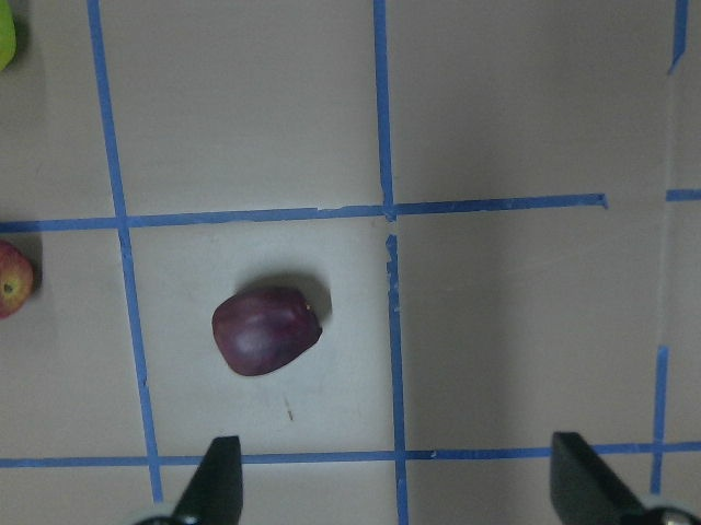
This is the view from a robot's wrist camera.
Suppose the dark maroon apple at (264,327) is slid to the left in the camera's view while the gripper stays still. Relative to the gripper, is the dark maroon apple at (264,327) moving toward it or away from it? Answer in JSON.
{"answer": "away from it"}
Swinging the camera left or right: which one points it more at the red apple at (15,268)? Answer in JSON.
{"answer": "left"}
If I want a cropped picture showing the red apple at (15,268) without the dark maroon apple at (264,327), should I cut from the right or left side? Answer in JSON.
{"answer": "right"}
